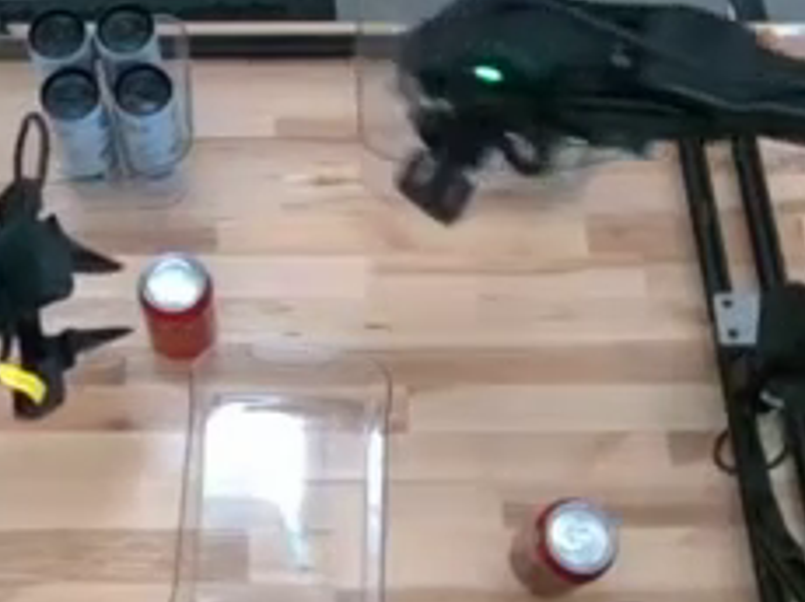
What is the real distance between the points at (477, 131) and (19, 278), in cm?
33.9
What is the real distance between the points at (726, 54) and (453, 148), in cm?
20.3
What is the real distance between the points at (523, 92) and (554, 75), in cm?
2.1
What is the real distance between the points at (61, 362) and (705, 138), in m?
0.463
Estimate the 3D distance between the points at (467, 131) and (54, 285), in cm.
31.1
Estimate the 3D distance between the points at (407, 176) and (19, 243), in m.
0.278
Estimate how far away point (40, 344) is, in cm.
82.2
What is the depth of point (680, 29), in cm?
65.1
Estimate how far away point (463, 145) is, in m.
0.792
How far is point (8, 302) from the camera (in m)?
0.786
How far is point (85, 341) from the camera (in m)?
0.852
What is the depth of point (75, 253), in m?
0.876
